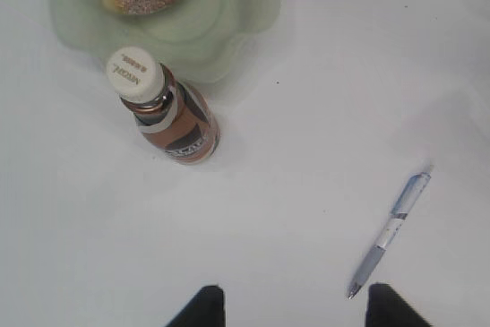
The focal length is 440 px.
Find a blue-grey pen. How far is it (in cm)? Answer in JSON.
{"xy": [418, 181], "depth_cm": 41.8}
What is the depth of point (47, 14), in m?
0.448
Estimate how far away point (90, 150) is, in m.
0.433
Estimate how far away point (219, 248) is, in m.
0.422
